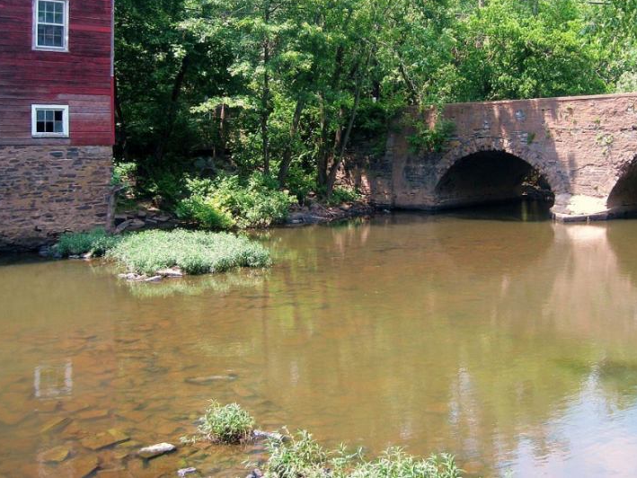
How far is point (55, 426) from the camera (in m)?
6.602
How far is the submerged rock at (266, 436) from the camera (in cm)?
626.0
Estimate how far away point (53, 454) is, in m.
5.980
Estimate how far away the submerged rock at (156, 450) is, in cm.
599.6
